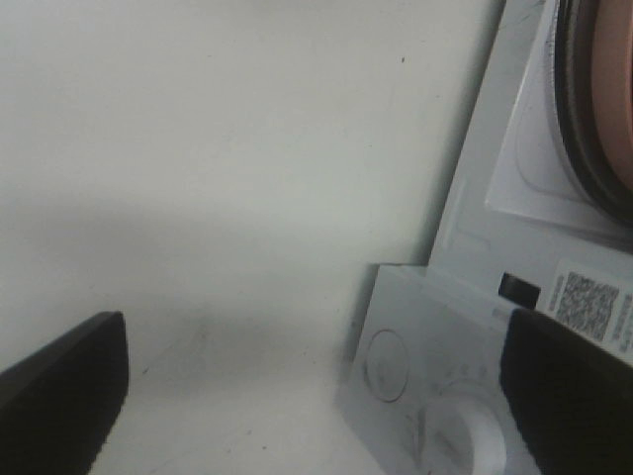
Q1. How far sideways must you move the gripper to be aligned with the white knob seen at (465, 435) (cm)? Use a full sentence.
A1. The sideways correction needed to align the end effector with the white knob seen at (465, 435) is 6.0 centimeters right.

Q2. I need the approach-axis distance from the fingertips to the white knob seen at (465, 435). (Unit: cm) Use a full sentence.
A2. Along the gripper's pointing direction, the white knob seen at (465, 435) lies ahead of the fingertips by 5.1 centimeters.

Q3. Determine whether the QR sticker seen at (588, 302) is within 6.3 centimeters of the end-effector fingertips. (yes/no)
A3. no

